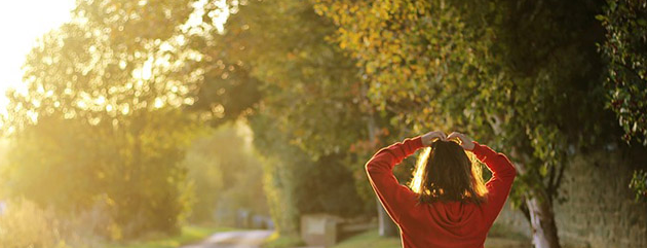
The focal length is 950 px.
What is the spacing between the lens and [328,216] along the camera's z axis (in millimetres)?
39464

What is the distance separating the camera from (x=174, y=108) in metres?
45.0

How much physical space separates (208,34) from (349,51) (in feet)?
35.0

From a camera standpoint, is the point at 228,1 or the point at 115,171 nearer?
the point at 228,1

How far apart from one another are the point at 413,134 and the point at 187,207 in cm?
3635

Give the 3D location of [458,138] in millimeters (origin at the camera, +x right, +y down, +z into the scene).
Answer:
(728, 78, 5142)

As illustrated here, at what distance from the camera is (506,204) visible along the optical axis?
25915 millimetres

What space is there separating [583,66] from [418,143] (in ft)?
26.9

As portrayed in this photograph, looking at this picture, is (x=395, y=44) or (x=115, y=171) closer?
(x=395, y=44)

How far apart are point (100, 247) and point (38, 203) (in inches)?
484

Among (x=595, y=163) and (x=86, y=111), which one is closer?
(x=595, y=163)

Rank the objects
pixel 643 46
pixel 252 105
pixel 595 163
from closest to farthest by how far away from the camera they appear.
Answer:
pixel 643 46
pixel 595 163
pixel 252 105

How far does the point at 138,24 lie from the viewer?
19874mm

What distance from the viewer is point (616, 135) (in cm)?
1508

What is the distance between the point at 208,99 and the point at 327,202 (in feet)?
25.1

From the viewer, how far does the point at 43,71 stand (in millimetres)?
40152

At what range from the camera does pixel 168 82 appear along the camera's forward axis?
1623 inches

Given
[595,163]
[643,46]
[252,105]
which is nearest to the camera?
[643,46]

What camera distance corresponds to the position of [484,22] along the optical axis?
496 inches

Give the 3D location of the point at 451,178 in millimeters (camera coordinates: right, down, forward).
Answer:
(627, 267, 4667)

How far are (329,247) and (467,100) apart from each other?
912 inches

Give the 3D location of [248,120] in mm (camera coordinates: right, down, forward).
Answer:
(-3183, -127, 40080)

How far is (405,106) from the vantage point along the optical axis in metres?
21.1
